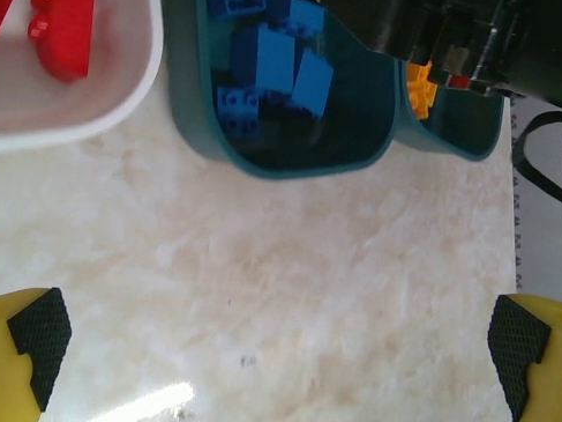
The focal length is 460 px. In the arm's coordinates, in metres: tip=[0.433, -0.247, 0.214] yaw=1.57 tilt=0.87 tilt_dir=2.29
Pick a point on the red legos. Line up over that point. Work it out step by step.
Red legos: at (61, 27)
Where the gripper would land: (37, 232)
Offset right in the picture ≈ -0.002 m
Offset up in the picture ≈ 0.101 m
Picture right, in the arm's axes = (cos(yaw), sin(yaw)) = (cos(1.57), sin(1.57)) = (0.001, 1.000)
Picture up, in the arm's axes = (-sin(yaw), cos(yaw)) = (-1.000, 0.001)
Move = offset right · picture right + offset up · picture up = -0.002 · (0.001, 1.000) + 0.101 · (-1.000, 0.001) = (-0.101, -0.002) m
Goal = tip + move = (0.433, -0.247) + (-0.101, -0.002) = (0.332, -0.249) m
Length of the move = √((-0.101)² + (-0.002)²) = 0.101 m
Lined up before moving (within 0.02 m)? 0.101 ≥ 0.02, so no
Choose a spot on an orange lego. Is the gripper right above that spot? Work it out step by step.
Orange lego: at (418, 90)
Where the gripper would land: (37, 232)
Offset right in the picture ≈ 0.281 m
Offset up in the picture ≈ 0.106 m
Picture right, in the arm's axes = (cos(yaw), sin(yaw)) = (cos(1.57), sin(1.57)) = (0.001, 1.000)
Picture up, in the arm's axes = (-sin(yaw), cos(yaw)) = (-1.000, 0.001)
Move = offset right · picture right + offset up · picture up = 0.281 · (0.001, 1.000) + 0.106 · (-1.000, 0.001) = (-0.106, 0.281) m
Goal = tip + move = (0.433, -0.247) + (-0.106, 0.281) = (0.327, 0.034) m
Length of the move = √((-0.106)² + 0.281²) = 0.300 m
Lined up (within 0.02 m)? 0.300 ≥ 0.02, so no
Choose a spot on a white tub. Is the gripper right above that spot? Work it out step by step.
White tub: at (150, 41)
Where the gripper would land: (37, 232)
Offset right in the picture ≈ 0.028 m
Offset up in the picture ≈ 0.092 m
Picture right, in the arm's axes = (cos(yaw), sin(yaw)) = (cos(1.57), sin(1.57)) = (0.001, 1.000)
Picture up, in the arm's axes = (-sin(yaw), cos(yaw)) = (-1.000, 0.001)
Move = offset right · picture right + offset up · picture up = 0.028 · (0.001, 1.000) + 0.092 · (-1.000, 0.001) = (-0.092, 0.028) m
Goal = tip + move = (0.433, -0.247) + (-0.092, 0.028) = (0.341, -0.219) m
Length of the move = √((-0.092)² + 0.028²) = 0.096 m
Lined up (within 0.02 m)? 0.096 ≥ 0.02, so no
